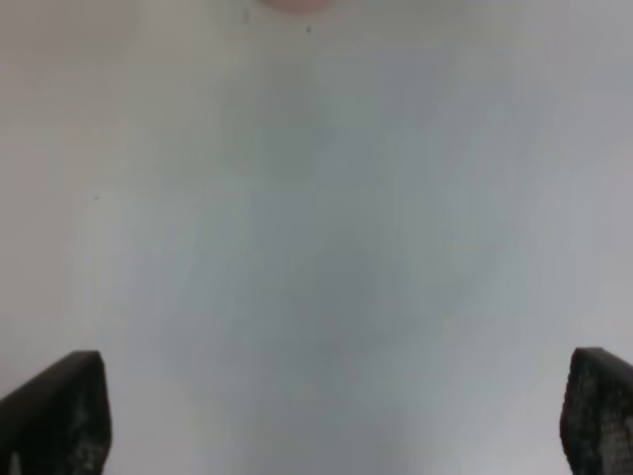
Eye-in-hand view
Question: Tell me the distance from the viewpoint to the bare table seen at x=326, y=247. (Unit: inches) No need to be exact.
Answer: 13 in

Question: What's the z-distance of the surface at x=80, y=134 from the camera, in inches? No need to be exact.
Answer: 13 in

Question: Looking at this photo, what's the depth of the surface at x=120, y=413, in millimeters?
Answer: 332 mm

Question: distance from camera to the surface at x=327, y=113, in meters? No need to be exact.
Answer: 0.33 m

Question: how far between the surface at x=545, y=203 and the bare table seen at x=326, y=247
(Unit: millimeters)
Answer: 121 mm

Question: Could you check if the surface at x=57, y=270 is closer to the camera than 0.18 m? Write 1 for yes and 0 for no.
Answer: 0

